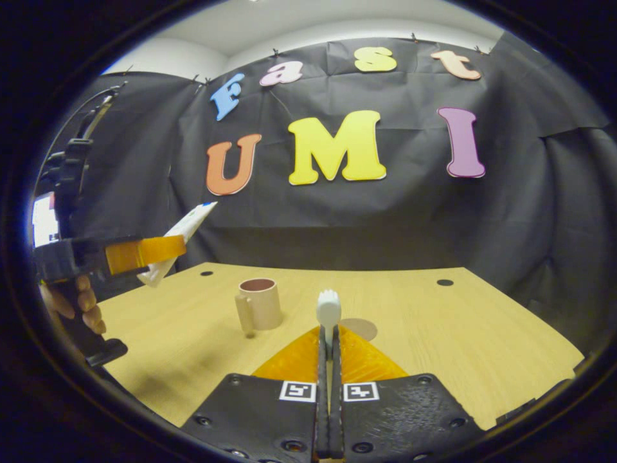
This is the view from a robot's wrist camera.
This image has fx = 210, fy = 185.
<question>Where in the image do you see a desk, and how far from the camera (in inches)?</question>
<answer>(x=434, y=334), 11 in</answer>
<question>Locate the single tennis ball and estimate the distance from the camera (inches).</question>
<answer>not in frame</answer>
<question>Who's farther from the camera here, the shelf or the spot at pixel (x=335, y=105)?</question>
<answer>can't see any shelf</answer>
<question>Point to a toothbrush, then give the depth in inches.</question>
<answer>(x=328, y=312), 5 in</answer>
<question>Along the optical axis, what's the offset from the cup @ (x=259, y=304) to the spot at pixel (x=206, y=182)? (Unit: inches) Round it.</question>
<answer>21 in</answer>
